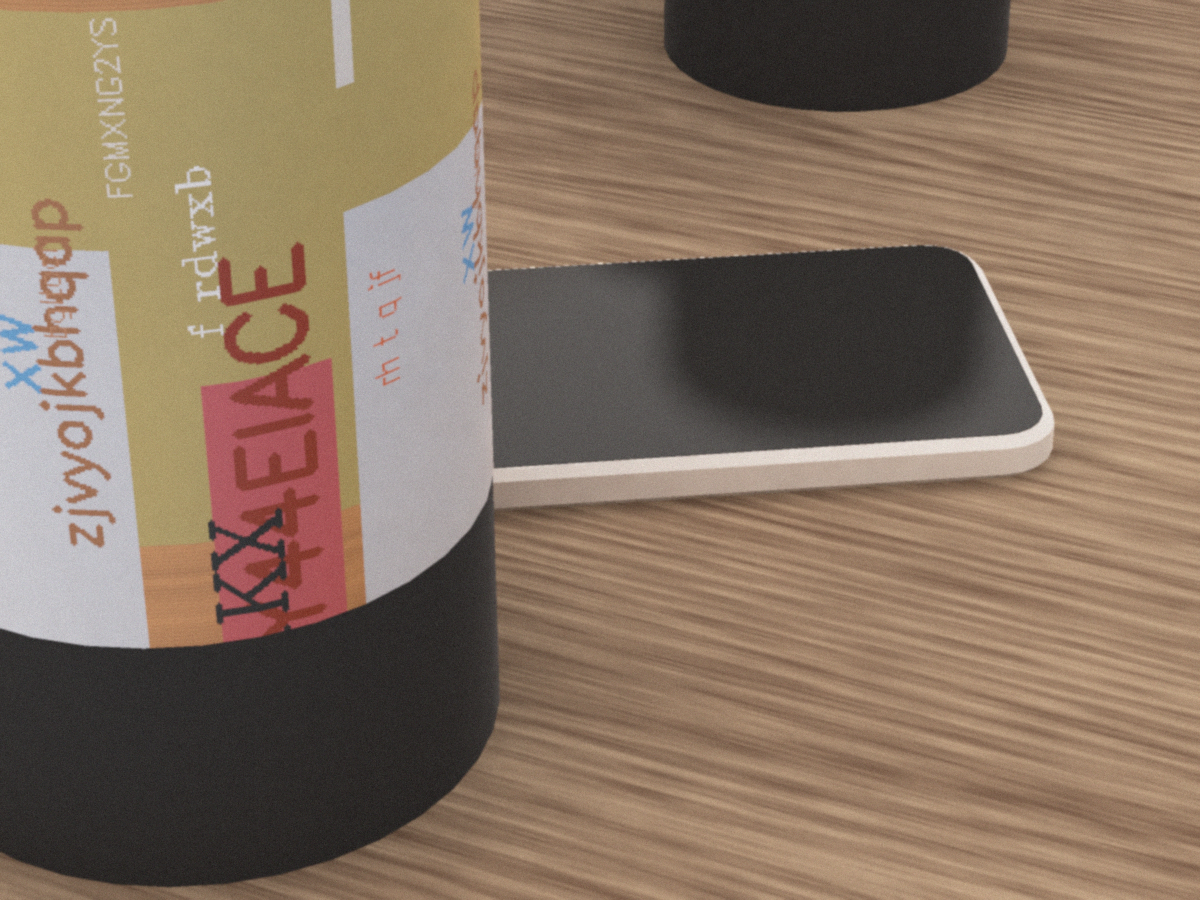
### How far into the scene is the spot at (366, 194), counting from the camera? (Unit: mm)
366

### Find the distance between the spot at (1009, 736) and the spot at (1006, 337). (Unit: mm)
108

### Can you tell how far the spot at (149, 702) is from the camera? (Unit: mm)
390

### Depth comparison between the spot at (1009, 736) and the spot at (338, 120): which is farther?
spot at (1009, 736)

### I'd like to know how much farther the spot at (1006, 337) is than the spot at (350, 58) from where the camera is. (Unit: mm)
167

